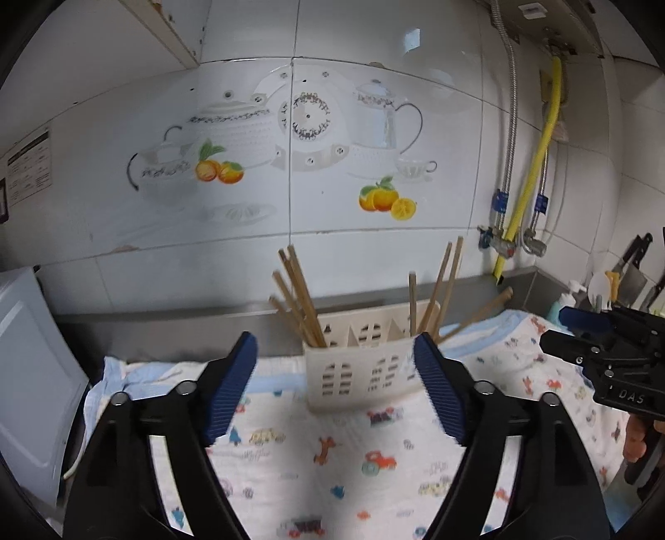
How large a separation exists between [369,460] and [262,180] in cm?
39.4

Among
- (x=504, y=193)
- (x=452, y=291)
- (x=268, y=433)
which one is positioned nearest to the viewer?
(x=268, y=433)

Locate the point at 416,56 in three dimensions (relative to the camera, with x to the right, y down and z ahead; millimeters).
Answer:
(124, -324, 276)

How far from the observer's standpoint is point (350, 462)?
26.0cm

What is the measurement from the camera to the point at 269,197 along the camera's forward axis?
325 millimetres

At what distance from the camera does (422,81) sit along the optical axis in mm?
297

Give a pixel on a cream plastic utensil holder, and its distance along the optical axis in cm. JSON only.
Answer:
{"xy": [366, 370], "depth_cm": 29.6}

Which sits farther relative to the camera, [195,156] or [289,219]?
[289,219]

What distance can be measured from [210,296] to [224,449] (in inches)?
9.04

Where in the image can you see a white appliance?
[25,374]

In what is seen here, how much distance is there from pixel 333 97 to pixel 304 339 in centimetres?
30.4

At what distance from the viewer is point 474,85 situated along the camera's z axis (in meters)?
0.314

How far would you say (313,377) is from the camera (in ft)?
0.958

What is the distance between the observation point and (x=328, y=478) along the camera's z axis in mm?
238

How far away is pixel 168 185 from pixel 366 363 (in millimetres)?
341

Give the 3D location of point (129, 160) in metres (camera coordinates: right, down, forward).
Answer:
(-0.277, -0.146, 0.239)

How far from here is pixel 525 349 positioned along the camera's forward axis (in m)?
0.435

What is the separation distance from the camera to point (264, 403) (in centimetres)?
34.0

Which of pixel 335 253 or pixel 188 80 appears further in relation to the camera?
pixel 335 253
